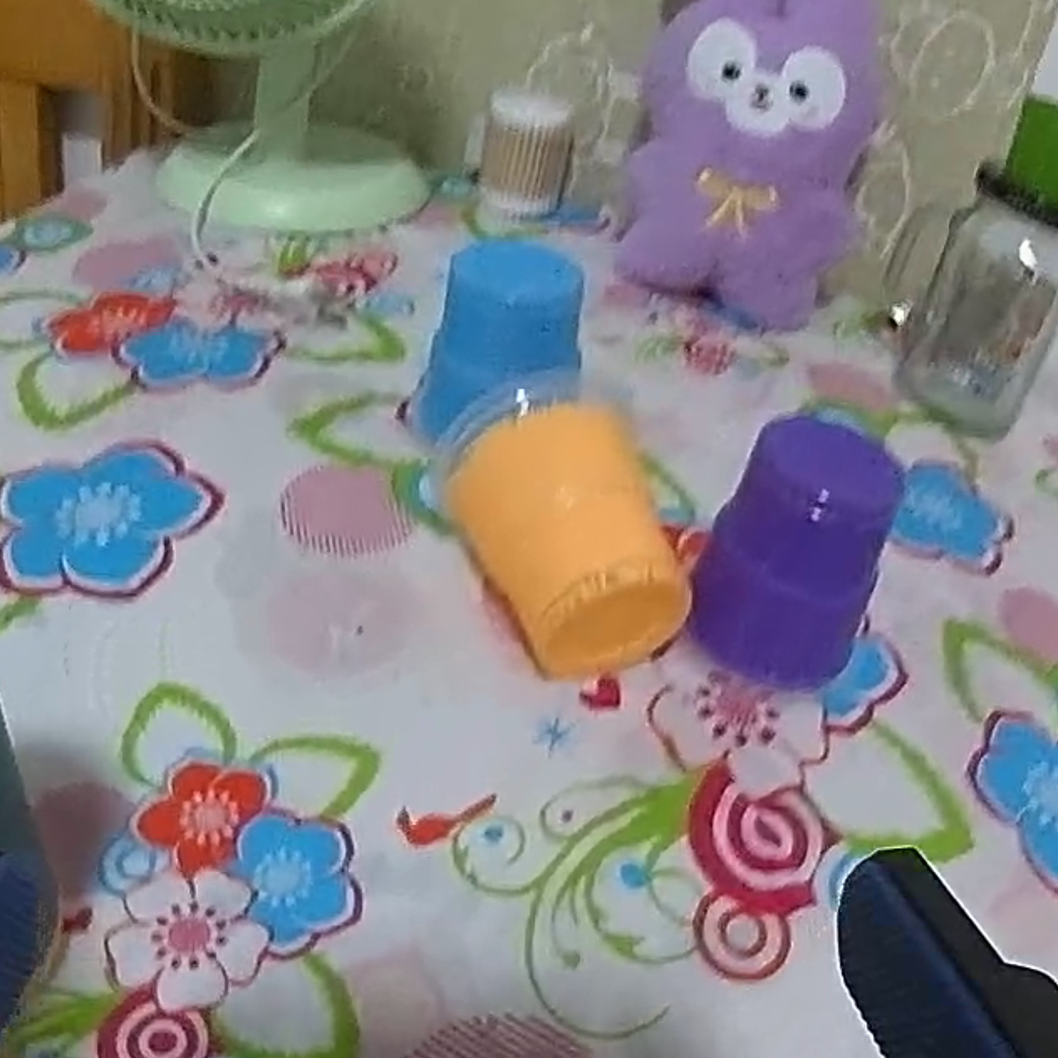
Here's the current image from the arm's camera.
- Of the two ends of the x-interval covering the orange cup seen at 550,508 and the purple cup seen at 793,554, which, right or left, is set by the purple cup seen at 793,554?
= right
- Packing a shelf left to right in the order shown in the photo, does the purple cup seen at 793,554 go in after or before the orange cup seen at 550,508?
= after
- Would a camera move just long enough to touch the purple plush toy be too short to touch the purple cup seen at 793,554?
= no
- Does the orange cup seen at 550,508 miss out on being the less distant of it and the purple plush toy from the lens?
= no
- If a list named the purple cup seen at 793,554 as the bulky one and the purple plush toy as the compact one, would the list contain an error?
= yes
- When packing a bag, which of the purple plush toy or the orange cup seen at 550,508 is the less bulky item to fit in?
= the orange cup
